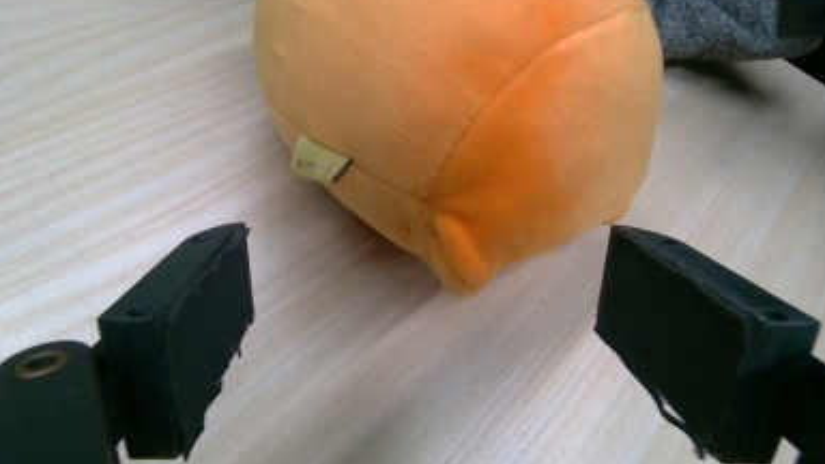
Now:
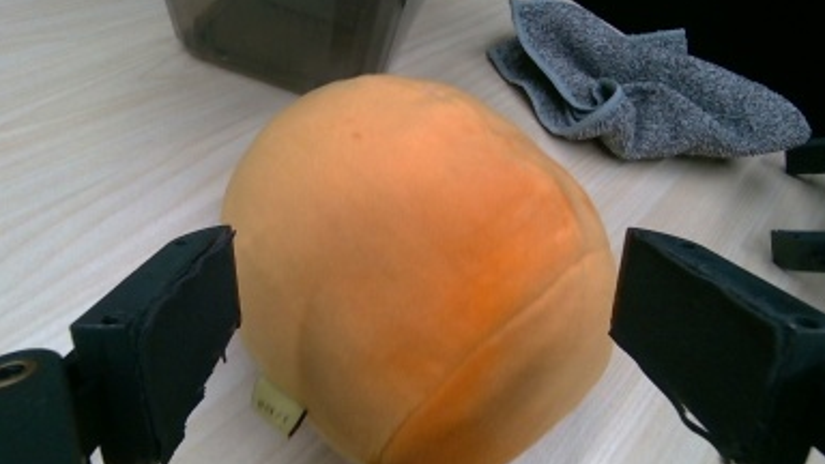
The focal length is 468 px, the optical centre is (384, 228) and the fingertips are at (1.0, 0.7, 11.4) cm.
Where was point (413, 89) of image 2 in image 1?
out of view
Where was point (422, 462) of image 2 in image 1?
[482, 184]
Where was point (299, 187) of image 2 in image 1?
out of view
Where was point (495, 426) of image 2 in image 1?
[557, 147]
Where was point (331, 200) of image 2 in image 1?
out of view
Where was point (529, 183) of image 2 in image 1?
out of view
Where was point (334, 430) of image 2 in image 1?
[384, 160]
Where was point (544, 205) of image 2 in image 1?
out of view
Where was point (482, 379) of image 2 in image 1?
[549, 84]
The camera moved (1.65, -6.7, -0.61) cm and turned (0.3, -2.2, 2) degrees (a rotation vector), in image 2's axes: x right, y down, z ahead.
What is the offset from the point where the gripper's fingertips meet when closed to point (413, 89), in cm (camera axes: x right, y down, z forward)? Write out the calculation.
In image 1: out of view, so can't triangulate
Estimated depth ≈ 14.1 cm
Right of the camera = (x - centre x) × depth / focal length = (413 - 384) × 14.1 / 468 = 0.9 cm
Down from the camera = (y - centre y) × depth / focal length = (89 - 228) × 14.1 / 468 = -4.2 cm
From the fingertips = (right, down, depth) - fingertips = (0.9, -4.2, 14.1) - (1.0, 0.7, 11.4) = (-0.1, -4.9, 2.7) cm
Would the fingertips close on that exact spot? no
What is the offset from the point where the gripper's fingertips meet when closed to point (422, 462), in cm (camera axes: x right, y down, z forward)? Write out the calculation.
In image 1: (482, 184)
Lens distortion: small
With the camera's turn undone = (482, 184) rotated by (-0.3, 2.2, -2) degrees = (499, 182)
Parallax in y = 182 - 462 = -280 px
Pixels from centre = 182 - 228 = -46 px
Depth = (focal length × move down - pixels from centre × move ahead) / parallax = (468 × (-6.7) - (-46) × (-0.61)) / (-280) = (-3135.6 - 28.06) / (-280) = -3163.66 / (-280) = 11.3 cm
Right of the camera = (x - centre x) × depth / focal length = (422 - 384) × 11.3 / 468 = 0.9 cm
Down from the camera = (y - centre y) × depth / focal length = (462 - 228) × 11.3 / 468 = 5.7 cm
From the fingertips = (right, down, depth) - fingertips = (0.9, 5.7, 11.3) - (1.0, 0.7, 11.4) = (-0.1, 5.0, -0.1) cm
Would the fingertips close on that exact spot? no
